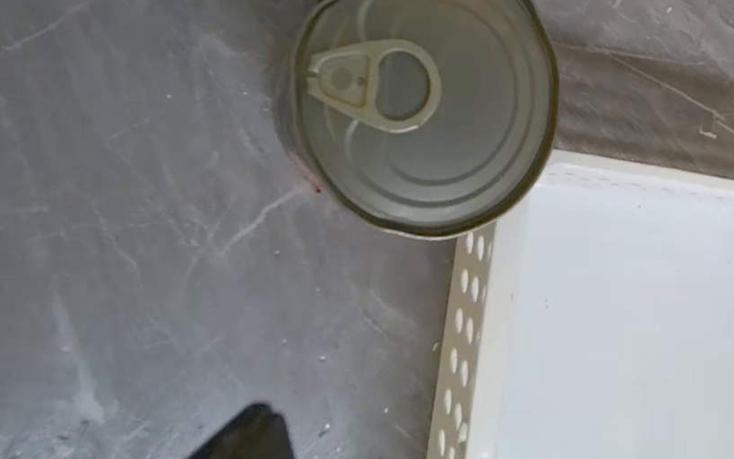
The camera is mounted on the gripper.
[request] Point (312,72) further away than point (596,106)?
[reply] no
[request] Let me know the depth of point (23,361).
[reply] Around 25.8 centimetres.
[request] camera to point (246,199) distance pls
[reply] I'd say 26.3 centimetres.
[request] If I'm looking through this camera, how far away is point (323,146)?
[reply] The camera is 16.0 centimetres from point (323,146).
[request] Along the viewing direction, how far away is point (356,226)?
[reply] 27.2 centimetres or so.
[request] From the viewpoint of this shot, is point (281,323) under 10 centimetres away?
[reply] no
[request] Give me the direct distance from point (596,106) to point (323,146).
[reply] That's roughly 18.0 centimetres.
